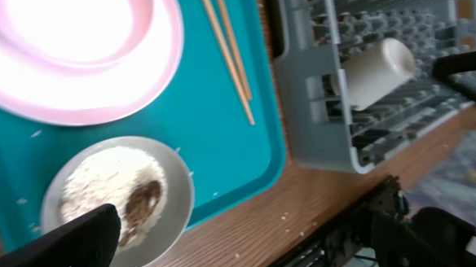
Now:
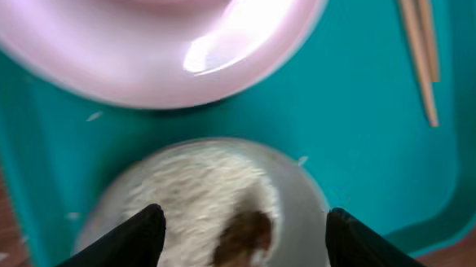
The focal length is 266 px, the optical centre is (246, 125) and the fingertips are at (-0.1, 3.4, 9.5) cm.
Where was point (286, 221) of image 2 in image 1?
[169, 184]
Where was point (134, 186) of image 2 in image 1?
[69, 174]
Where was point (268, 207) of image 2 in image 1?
[157, 177]
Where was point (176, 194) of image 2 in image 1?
[99, 176]
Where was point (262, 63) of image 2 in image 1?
[151, 94]
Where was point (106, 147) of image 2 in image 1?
[46, 153]
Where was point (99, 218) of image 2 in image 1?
[48, 197]
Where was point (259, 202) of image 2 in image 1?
[152, 175]
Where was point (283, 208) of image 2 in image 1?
[167, 177]
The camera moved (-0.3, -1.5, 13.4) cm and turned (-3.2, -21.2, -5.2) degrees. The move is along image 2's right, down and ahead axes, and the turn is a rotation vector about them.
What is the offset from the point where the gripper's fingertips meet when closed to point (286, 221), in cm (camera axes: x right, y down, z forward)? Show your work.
Same point in image 1: (169, 184)
Lens distortion: small
With the camera's turn undone = (169, 184) rotated by (3.2, 21.2, 5.2) degrees = (266, 164)
Parallax in y = 164 - 221 = -57 px
Pixels from centre = 164 - 125 = 39 px
Depth = (focal length * move down - pixels from centre * move ahead) / parallax = (266 * (-1.5) - 39 * 13.4) / (-57) = (-399 - 522.6) / (-57) = -921.6 / (-57) = 16.2 cm
Right of the camera = (x - centre x) * depth / focal length = (286 - 246) * 16.2 / 266 = 2.4 cm
Down from the camera = (y - centre y) * depth / focal length = (221 - 125) * 16.2 / 266 = 5.8 cm
From the fingertips = (right, down, depth) - fingertips = (2.4, 5.8, 16.2) - (-0.1, 3.4, 9.5) = (2.5, 2.4, 6.7) cm
Between the fingers? no
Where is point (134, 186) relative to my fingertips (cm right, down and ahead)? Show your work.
Same point in image 1: (69, 174)
Lens distortion: small
With the camera's turn undone = (69, 174) rotated by (3.2, 21.2, 5.2) degrees = (186, 143)
Parallax in x = 186 - 134 = 52 px
Pixels from centre = 186 - 246 = -60 px
Depth = (focal length * move right - pixels from centre * move ahead) / parallax = (266 * (-0.3) - (-60) * 13.4) / 52 = (-79.8 - (-804)) / 52 = 724.2 / 52 = 13.9 cm
Right of the camera = (x - centre x) * depth / focal length = (134 - 246) * 13.9 / 266 = -5.9 cm
Down from the camera = (y - centre y) * depth / focal length = (186 - 125) * 13.9 / 266 = 3.2 cm
From the fingertips = (right, down, depth) - fingertips = (-5.9, 3.2, 13.9) - (-0.1, 3.4, 9.5) = (-5.8, -0.2, 4.4) cm
Between the fingers? no
